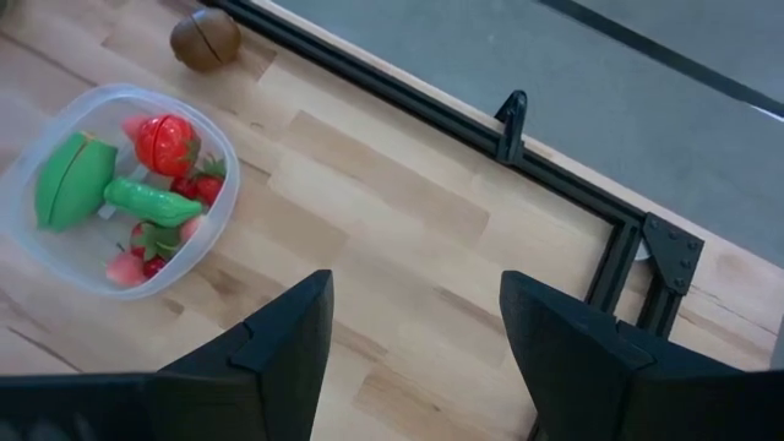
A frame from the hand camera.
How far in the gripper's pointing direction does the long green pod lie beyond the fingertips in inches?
8.6 inches
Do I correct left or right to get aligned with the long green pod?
Left
